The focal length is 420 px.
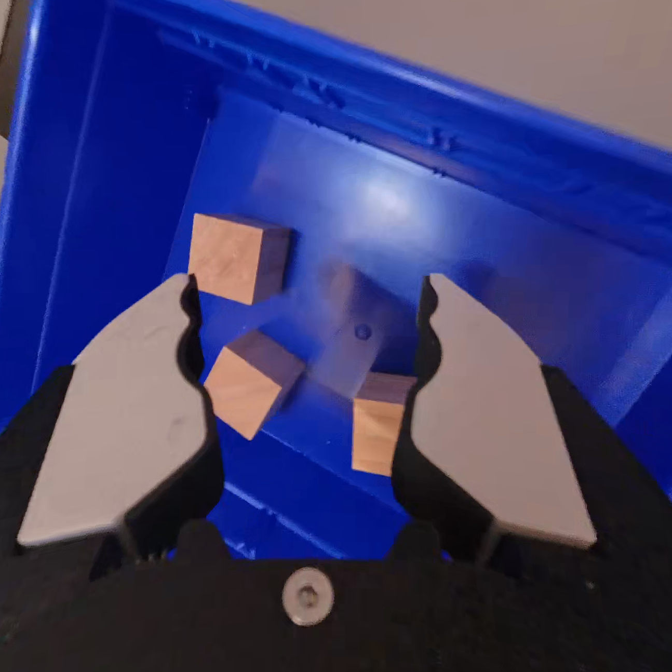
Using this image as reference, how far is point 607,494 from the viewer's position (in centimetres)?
6.8

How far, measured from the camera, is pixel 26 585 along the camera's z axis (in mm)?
53

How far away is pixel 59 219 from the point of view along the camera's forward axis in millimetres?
178

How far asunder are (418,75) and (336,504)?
0.216 m

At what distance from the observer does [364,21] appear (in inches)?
7.77

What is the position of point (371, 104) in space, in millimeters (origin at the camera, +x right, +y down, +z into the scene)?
(12, -82, 143)

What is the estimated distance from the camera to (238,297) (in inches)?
8.21

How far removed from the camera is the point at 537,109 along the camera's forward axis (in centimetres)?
10.6

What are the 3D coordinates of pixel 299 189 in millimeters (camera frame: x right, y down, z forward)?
(-21, -82, 225)

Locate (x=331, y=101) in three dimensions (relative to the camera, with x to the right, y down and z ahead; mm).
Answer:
(-2, -90, 153)

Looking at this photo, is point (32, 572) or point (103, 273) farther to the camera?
point (103, 273)

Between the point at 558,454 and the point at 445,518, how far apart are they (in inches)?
0.86

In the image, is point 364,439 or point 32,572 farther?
point 364,439

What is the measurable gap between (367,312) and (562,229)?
102mm

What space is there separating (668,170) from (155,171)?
0.696ft

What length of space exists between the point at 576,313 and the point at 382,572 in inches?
7.59

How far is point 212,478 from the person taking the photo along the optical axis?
0.243 feet

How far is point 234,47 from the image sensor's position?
14.2 cm

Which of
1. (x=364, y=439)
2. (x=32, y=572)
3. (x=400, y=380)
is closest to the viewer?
(x=32, y=572)

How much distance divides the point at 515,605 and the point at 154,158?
0.230 m

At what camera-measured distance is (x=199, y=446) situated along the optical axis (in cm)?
7.1

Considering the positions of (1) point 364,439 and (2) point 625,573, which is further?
(1) point 364,439

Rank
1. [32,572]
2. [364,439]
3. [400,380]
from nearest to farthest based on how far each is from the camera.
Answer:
[32,572] → [364,439] → [400,380]
